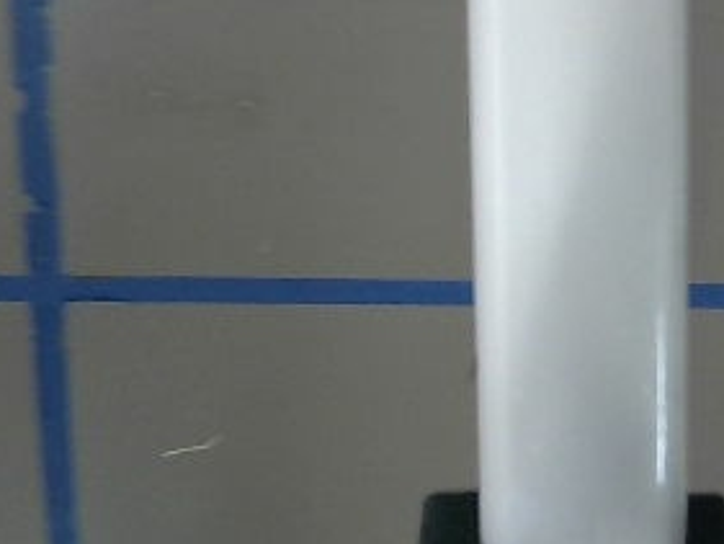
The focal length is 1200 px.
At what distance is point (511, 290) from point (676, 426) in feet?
0.08

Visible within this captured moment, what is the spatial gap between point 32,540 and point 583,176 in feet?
1.14

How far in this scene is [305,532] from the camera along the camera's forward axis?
43.3 centimetres

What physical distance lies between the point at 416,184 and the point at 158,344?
0.10 m

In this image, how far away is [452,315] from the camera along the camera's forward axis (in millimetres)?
375

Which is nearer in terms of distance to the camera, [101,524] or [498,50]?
[498,50]

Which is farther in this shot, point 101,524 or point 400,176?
point 101,524

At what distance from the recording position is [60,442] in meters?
0.40

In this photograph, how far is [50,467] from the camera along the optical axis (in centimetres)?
40.6

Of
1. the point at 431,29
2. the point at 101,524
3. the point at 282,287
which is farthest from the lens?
the point at 101,524

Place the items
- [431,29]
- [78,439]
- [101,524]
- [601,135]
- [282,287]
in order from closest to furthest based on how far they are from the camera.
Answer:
[601,135] → [431,29] → [282,287] → [78,439] → [101,524]

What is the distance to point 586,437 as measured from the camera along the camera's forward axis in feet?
0.42

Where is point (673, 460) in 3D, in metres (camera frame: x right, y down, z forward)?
(0.034, 0.020, 0.130)

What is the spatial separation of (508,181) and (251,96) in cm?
20.8

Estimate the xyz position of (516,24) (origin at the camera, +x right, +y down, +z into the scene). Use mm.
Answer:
(16, -25, 119)

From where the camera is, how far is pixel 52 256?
353 mm

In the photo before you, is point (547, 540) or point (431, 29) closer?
point (547, 540)

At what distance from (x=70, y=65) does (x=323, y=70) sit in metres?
0.07

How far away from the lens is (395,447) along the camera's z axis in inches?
16.12

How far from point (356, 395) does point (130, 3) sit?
151 mm

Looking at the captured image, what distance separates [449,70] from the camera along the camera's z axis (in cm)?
32.0

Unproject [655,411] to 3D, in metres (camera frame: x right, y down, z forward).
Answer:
(0.031, 0.015, 0.127)

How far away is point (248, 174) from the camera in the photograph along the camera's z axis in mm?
338
